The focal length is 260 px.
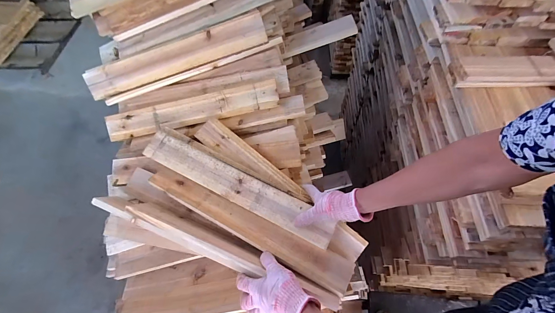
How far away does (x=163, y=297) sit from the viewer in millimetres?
605

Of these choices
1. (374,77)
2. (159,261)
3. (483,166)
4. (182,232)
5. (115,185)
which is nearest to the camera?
(483,166)

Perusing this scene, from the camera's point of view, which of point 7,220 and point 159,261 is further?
point 7,220

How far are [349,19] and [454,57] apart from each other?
298mm

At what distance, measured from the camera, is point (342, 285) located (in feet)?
1.62

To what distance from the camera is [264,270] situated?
50.5 centimetres

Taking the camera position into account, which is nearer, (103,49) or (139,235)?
(139,235)

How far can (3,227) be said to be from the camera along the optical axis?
6.321 ft

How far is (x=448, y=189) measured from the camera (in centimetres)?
39.4

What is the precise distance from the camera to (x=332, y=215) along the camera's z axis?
0.52m

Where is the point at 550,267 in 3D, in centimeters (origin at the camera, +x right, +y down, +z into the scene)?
(33.0, 13.4, 30.8)

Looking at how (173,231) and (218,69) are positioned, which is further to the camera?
(218,69)

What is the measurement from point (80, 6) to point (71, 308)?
6.081 ft

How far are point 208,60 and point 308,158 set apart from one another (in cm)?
39.6

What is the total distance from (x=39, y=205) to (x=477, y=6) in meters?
2.77

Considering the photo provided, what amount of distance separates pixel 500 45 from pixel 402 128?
342mm

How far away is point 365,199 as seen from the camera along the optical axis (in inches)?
19.51

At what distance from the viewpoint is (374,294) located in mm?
1110

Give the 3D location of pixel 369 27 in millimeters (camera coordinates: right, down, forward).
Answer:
(480, -664, 1376)

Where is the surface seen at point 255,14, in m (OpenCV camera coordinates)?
(-0.053, -0.350, 0.665)

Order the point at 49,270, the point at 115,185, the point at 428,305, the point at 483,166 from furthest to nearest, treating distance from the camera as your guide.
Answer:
the point at 49,270
the point at 428,305
the point at 115,185
the point at 483,166

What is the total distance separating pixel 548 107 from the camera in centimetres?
27.5

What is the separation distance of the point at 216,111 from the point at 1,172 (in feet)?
7.72
